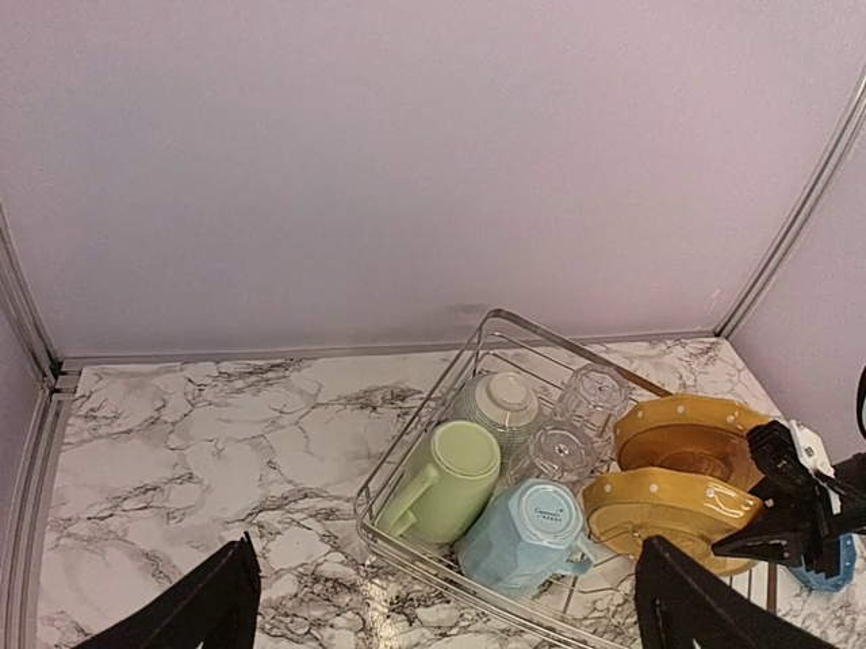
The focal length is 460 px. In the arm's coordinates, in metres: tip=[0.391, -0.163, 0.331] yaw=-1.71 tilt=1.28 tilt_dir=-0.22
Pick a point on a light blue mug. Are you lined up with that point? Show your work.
Light blue mug: at (529, 533)
Where the gripper would land, going straight down: below the picture
Offset right in the picture ≈ 0.107 m
Offset up in the picture ≈ 0.095 m
Picture right, in the arm's axes = (cos(yaw), sin(yaw)) = (cos(-1.71), sin(-1.71)) = (-0.139, -0.990)
Picture up, in the arm's axes = (-sin(yaw), cos(yaw)) = (0.990, -0.139)
Move = offset right × picture right + offset up × picture up = 0.107 × (-0.139, -0.990) + 0.095 × (0.990, -0.139) = (0.079, -0.119) m
Goal = tip + move = (0.391, -0.163) + (0.079, -0.119) = (0.470, -0.282) m
Distance to move = √(0.079² + (-0.119)²) = 0.143 m
Lined up (within 0.02 m)? 0.143 ≥ 0.02, so no
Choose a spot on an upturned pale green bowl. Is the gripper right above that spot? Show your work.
Upturned pale green bowl: at (504, 403)
Where the gripper would land, going straight down: below the picture
Offset right in the picture ≈ 0.122 m
Offset up in the picture ≈ 0.263 m
Picture right, in the arm's axes = (cos(yaw), sin(yaw)) = (cos(-1.71), sin(-1.71)) = (-0.139, -0.990)
Picture up, in the arm's axes = (-sin(yaw), cos(yaw)) = (0.990, -0.139)
Move = offset right × picture right + offset up × picture up = 0.122 × (-0.139, -0.990) + 0.263 × (0.990, -0.139) = (0.243, -0.157) m
Goal = tip + move = (0.391, -0.163) + (0.243, -0.157) = (0.634, -0.320) m
Distance to move = √(0.243² + (-0.157)²) = 0.289 m
Lined up (within 0.02 m)? 0.289 ≥ 0.02, so no
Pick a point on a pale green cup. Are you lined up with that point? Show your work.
Pale green cup: at (448, 479)
Where the gripper would land, going straight down: below the picture
Offset right in the picture ≈ 0.052 m
Offset up in the picture ≈ 0.143 m
Picture right, in the arm's axes = (cos(yaw), sin(yaw)) = (cos(-1.71), sin(-1.71)) = (-0.139, -0.990)
Picture up, in the arm's axes = (-sin(yaw), cos(yaw)) = (0.990, -0.139)
Move = offset right × picture right + offset up × picture up = 0.052 × (-0.139, -0.990) + 0.143 × (0.990, -0.139) = (0.134, -0.071) m
Goal = tip + move = (0.391, -0.163) + (0.134, -0.071) = (0.525, -0.234) m
Distance to move = √(0.134² + (-0.071)²) = 0.152 m
Lined up (within 0.02 m)? 0.152 ≥ 0.02, so no
